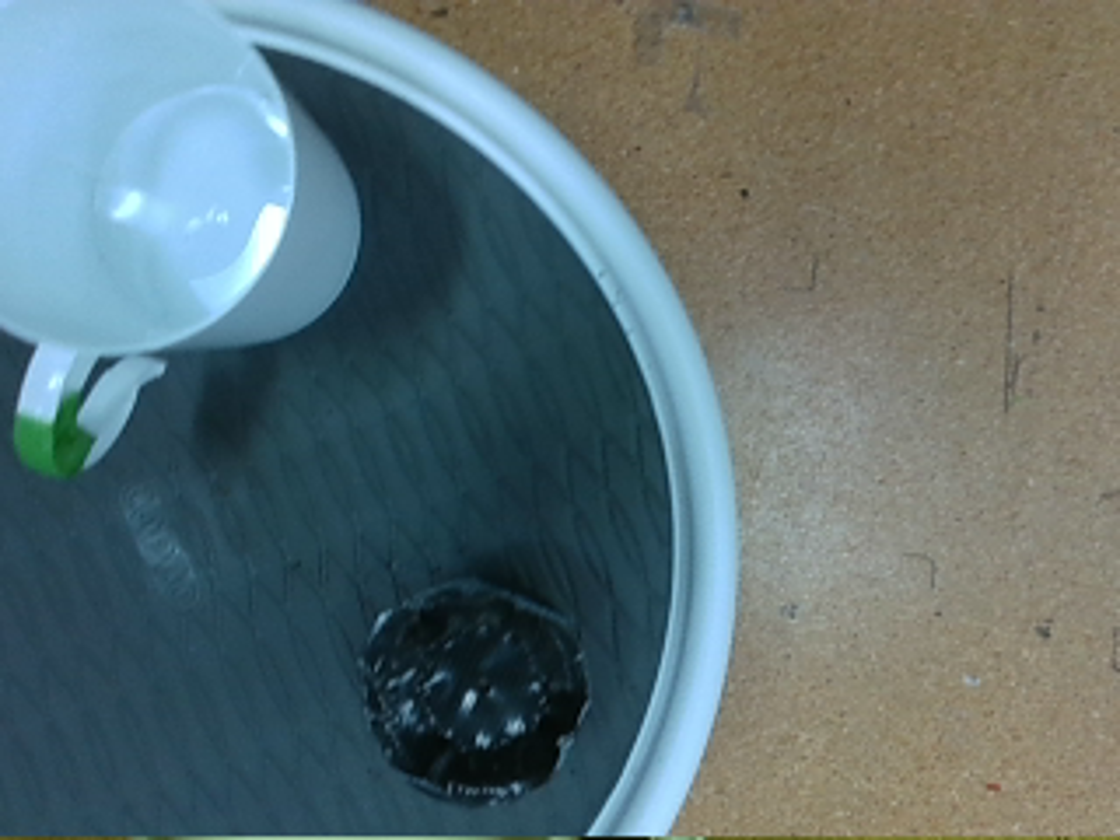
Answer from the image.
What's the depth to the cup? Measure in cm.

approximately 27.6 centimeters

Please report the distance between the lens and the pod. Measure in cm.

approximately 24.8 centimeters

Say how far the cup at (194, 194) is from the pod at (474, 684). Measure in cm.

approximately 14.3 centimeters

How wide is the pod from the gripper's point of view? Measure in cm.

approximately 5.1 centimeters

